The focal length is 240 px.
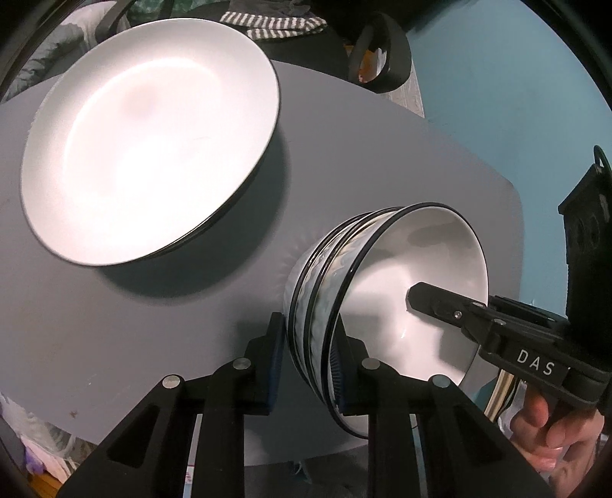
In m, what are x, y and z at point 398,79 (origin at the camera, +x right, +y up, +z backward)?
(0.163, 0.306, -0.294)

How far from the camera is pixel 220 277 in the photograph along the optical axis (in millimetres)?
143

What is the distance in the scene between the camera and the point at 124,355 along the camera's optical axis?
0.12 metres

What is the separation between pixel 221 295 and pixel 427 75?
0.86 meters

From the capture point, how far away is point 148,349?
0.413 ft

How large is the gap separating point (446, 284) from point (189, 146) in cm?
19.1

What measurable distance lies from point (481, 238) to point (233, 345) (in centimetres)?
31.7

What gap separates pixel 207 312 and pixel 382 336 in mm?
124

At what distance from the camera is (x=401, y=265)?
152 millimetres

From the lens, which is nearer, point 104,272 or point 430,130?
point 104,272

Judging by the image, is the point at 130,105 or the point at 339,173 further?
the point at 339,173

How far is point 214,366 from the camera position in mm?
142

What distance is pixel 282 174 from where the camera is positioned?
0.16m

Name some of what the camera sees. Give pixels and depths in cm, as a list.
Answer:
- grey table (114, 326): 11.7 cm

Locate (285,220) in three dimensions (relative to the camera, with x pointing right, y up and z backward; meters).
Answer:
(-0.012, 0.025, -0.157)

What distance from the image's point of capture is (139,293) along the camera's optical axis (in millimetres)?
124

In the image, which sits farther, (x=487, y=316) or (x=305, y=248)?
(x=305, y=248)

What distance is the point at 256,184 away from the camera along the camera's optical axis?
14.9 centimetres
